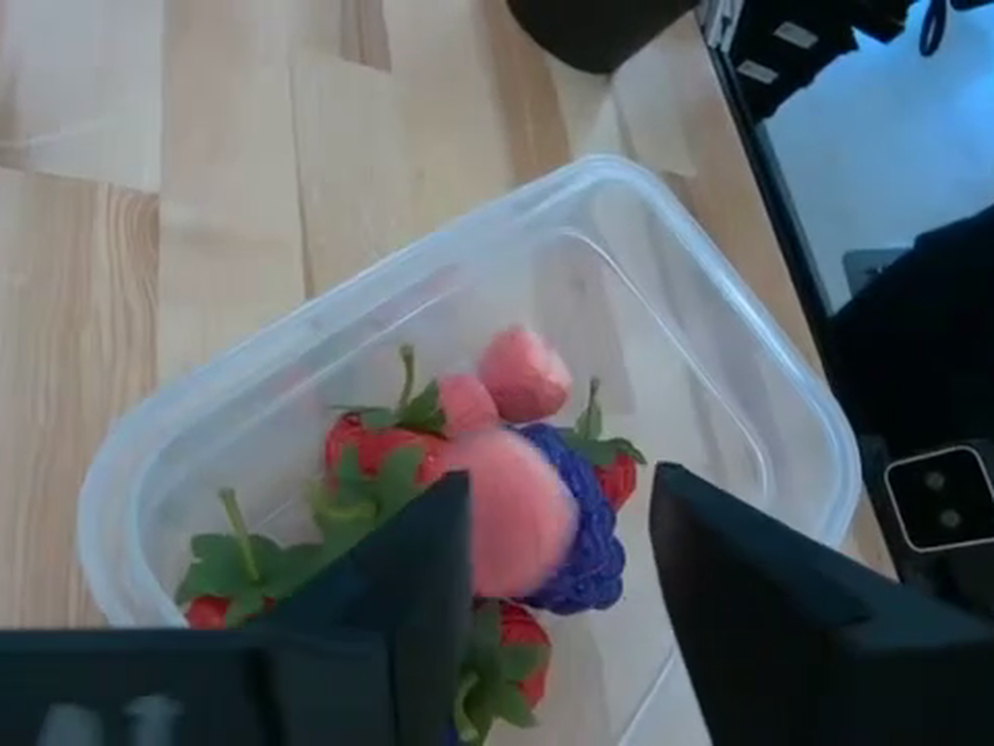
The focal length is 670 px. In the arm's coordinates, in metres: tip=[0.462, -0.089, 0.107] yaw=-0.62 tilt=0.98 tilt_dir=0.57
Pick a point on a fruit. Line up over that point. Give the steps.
Fruit: at (524, 514)
Going straight down, the gripper lands at: (355, 614)
Error right in the picture ≈ 0.021 m
Error up in the picture ≈ 0.015 m
Picture right, in the arm's axes = (cos(yaw), sin(yaw)) = (cos(-0.62), sin(-0.62)) = (0.814, -0.581)
Picture up, in the arm's axes = (-sin(yaw), cos(yaw)) = (0.581, 0.814)
Move = error right · picture right + error up · picture up = 0.021 · (0.814, -0.581) + 0.015 · (0.581, 0.814) = (0.026, 0.000) m
Target = tip + move = (0.462, -0.089) + (0.026, 0.000) = (0.488, -0.089) m
Distance to move = √(0.026² + 0.000²) = 0.026 m
Lined up already (within 0.02 m)? 0.026 ≥ 0.02, so no
